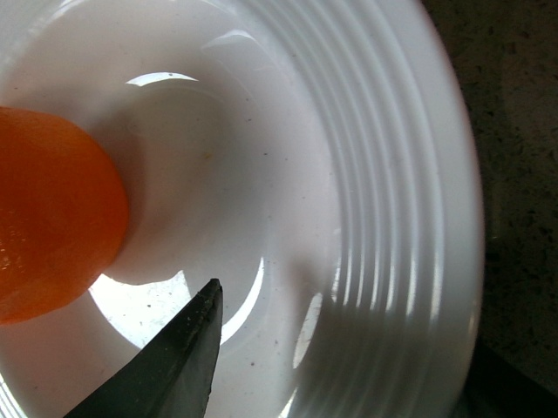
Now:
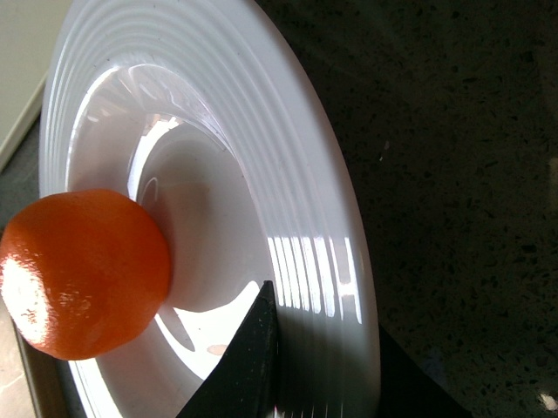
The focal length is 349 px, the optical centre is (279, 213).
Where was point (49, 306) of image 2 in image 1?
out of view
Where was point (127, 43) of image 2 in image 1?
out of view
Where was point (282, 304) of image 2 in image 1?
moved
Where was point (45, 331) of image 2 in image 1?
out of view
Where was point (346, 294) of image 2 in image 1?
moved
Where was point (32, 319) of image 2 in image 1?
out of view
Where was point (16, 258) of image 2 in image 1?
out of view
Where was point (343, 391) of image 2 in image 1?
on the gripper
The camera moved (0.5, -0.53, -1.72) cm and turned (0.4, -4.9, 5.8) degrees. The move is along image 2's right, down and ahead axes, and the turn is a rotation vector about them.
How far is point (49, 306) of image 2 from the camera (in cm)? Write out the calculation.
Same point in image 1: out of view, so can't triangulate
Estimated depth: about 12.3 cm
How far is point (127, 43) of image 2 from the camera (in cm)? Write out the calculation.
Same point in image 1: out of view, so can't triangulate
Estimated depth: about 11.3 cm
